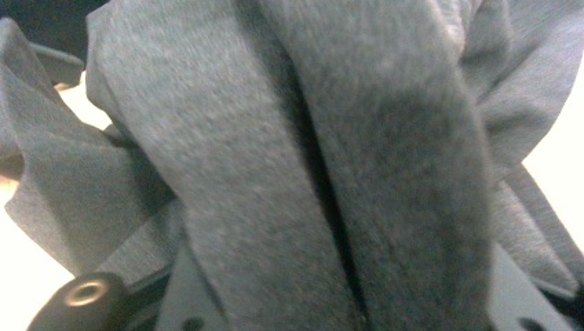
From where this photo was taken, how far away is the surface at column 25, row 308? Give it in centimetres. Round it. 14
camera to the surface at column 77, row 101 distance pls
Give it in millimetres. 244
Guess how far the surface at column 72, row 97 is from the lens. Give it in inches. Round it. 10
